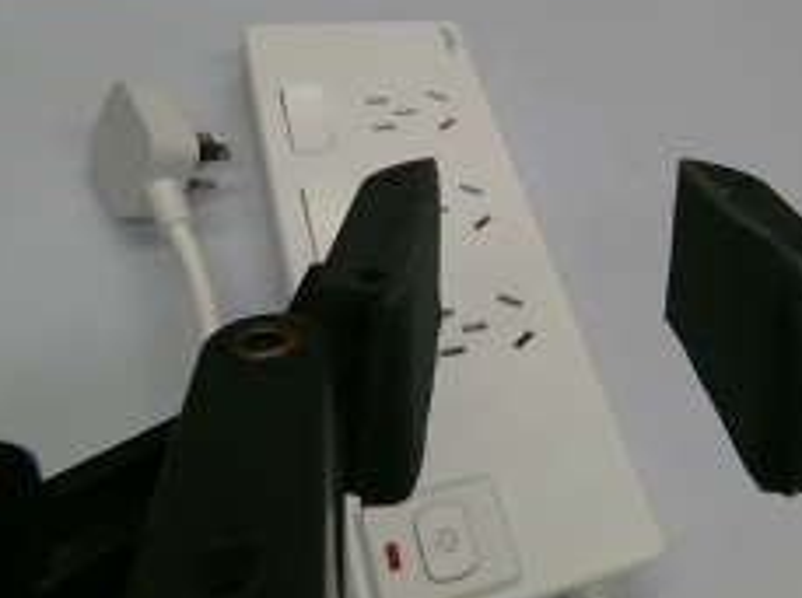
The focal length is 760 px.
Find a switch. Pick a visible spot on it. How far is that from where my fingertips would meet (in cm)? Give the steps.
Where the fingertips would meet: pixel (569, 267), depth ≈ 11.4 cm
Switch: pixel (446, 536), depth ≈ 19.3 cm
Forward = object depth - fingertip depth = 19.3 - 11.4 = 7.9 cm
Right of the fingertips ≈ -2.4 cm
Down from the fingertips ≈ 7.4 cm
Total distance = sqrt(forward^2 + right^2 + down^2) = sqrt(7.9^2 + (-2.4)^2 + 7.4^2) = 11.1 cm
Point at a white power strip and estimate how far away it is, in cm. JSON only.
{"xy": [523, 522], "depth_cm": 20.2}
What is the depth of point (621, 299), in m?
0.282
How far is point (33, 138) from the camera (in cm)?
26.1
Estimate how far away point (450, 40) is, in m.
0.304
